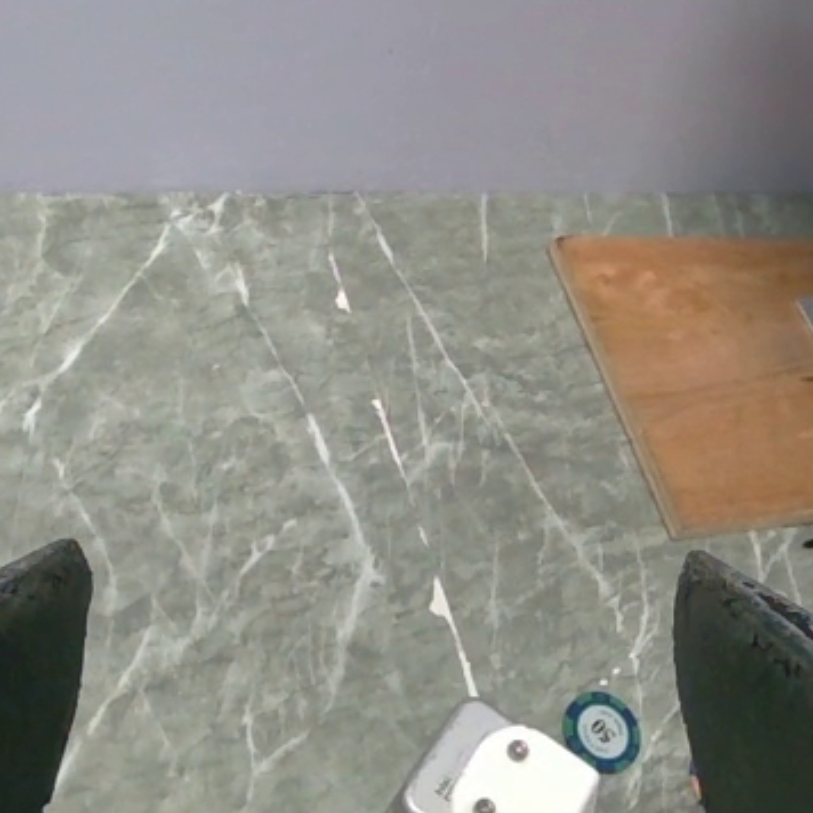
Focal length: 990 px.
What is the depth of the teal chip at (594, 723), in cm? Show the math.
True size ≈ 4.0 cm
Endpoints: (572, 701), (632, 761)
Apparent size = sqrt((632 - 572)^2 + (761 - 701)^2) = 85 px
Distance = focal length * true size / apparent size = 990 * 4.0 / 85 = 46.6 cm
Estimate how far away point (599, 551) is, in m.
0.539
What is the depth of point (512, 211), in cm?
67.1
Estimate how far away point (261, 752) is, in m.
0.429
